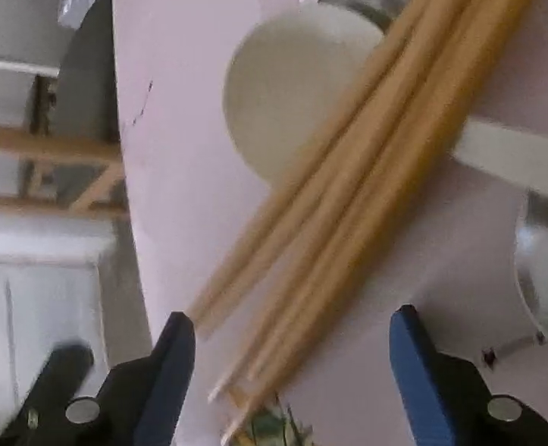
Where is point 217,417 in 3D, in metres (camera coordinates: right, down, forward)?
(-0.026, 0.088, 0.198)

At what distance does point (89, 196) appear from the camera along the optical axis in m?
0.767

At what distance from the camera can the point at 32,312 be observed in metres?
1.707

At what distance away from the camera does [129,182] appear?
0.303 metres

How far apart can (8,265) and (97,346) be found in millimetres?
503

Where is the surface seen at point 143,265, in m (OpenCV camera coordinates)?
(-0.079, 0.026, 0.276)

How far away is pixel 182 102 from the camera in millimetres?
243

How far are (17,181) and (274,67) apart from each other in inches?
71.69

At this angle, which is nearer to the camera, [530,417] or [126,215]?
[530,417]

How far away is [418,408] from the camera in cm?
8.6

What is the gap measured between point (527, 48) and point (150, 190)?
222 millimetres

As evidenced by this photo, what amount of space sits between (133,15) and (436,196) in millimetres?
315

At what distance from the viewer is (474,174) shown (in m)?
0.108

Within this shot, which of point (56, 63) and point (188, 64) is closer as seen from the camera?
point (188, 64)

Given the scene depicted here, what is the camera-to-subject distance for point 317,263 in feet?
0.418

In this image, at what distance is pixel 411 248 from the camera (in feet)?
0.403

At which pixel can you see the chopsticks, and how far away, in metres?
(413,79), 0.100 metres
